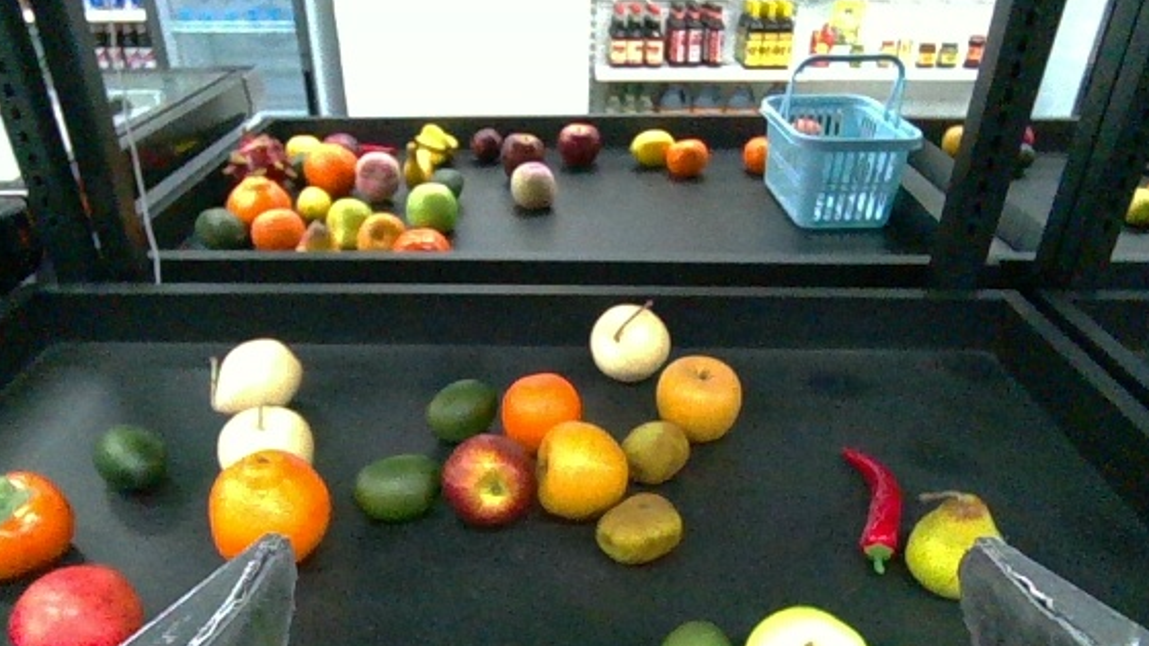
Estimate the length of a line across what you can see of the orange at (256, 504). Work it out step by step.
Actual size ≈ 9.3 cm
Endpoints: (210, 503), (331, 506)
Size in the image = √((331 − 210)² + (506 − 503)²) = 121 px
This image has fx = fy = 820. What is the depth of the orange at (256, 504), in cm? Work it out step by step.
Depth = focal length × actual size ÷ size in the image = 820 × 9.3 ÷ 121 = 63.0 cm
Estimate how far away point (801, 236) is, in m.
1.333
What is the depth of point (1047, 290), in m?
0.997
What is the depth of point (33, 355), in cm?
96.4
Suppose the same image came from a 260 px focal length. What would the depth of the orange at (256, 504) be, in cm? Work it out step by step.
Depth = focal length × actual size ÷ size in the image = 260 × 9.3 ÷ 121 = 20.0 cm
